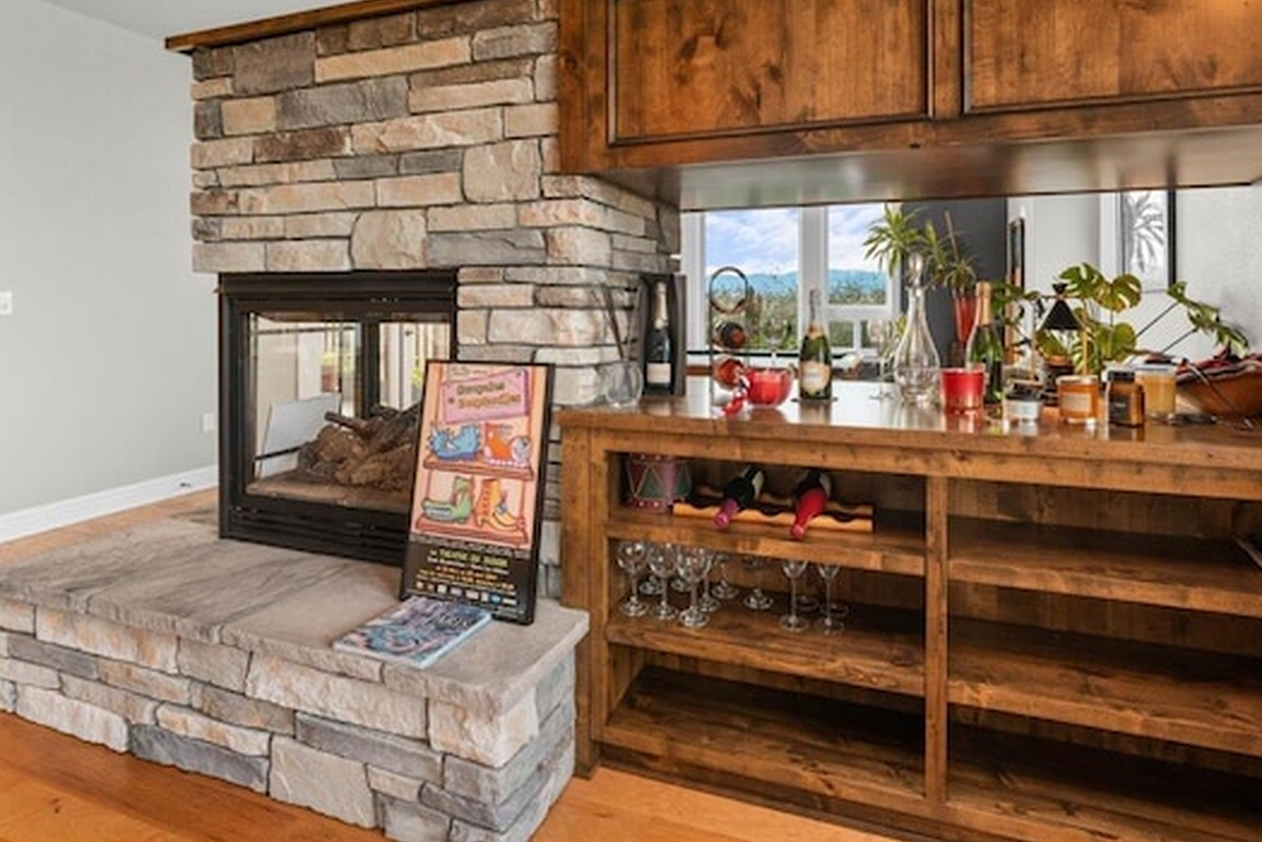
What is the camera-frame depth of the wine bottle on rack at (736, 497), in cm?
184.1
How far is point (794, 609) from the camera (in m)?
1.821
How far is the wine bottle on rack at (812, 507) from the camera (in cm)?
179.6
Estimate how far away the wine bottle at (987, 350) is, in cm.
198.4
